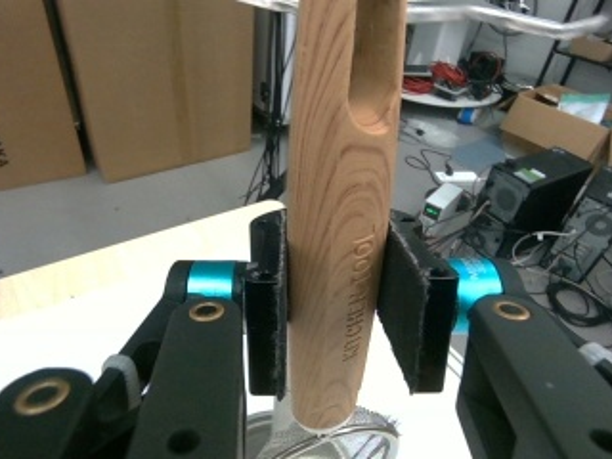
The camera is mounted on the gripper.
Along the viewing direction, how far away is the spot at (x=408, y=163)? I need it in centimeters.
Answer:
The depth is 227.7 cm.
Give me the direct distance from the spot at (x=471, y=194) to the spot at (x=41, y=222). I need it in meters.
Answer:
Just about 1.843 m.
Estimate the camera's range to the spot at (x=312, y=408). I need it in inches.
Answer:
The depth is 4.2 in.
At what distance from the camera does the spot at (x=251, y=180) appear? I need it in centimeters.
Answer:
I'd say 188.1 cm.
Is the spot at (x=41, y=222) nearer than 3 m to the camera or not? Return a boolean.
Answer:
True
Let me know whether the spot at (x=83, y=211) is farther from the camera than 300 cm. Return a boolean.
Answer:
False
